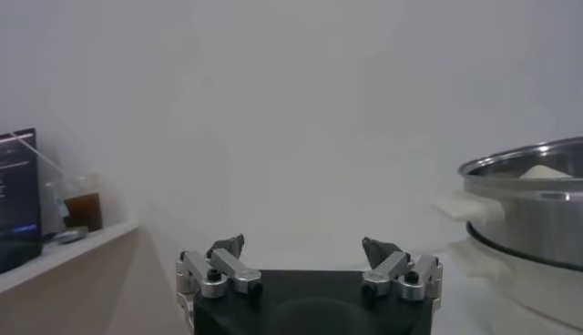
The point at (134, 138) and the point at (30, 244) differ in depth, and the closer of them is the point at (30, 244).
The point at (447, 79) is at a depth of 62.9 cm.
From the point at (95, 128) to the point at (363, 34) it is 63.9 cm.
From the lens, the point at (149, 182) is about 69.0 cm away.
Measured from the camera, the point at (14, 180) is 64.9 cm away.
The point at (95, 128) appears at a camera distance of 68.8 cm.
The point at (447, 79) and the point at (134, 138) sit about 70.3 cm from each other.
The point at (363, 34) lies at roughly 63.4 cm from the camera.
